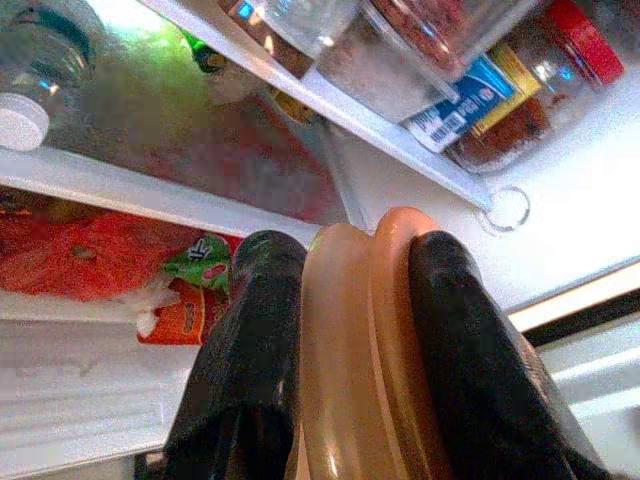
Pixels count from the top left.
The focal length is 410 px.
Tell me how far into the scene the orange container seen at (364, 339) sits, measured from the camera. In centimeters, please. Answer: Roughly 7 centimeters
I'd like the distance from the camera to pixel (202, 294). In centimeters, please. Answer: Roughly 48 centimeters
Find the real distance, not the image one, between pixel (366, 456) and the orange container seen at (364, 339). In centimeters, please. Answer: Roughly 2 centimeters
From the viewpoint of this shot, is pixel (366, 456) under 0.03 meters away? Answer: No
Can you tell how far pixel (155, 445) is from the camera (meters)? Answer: Roughly 0.62 meters
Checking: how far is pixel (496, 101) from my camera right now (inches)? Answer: Roughly 12 inches
